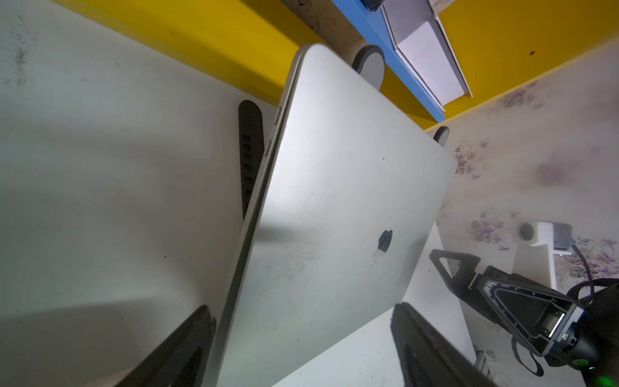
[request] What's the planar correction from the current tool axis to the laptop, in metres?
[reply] 0.034 right and 0.031 up
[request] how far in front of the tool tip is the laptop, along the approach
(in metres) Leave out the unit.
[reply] 0.073
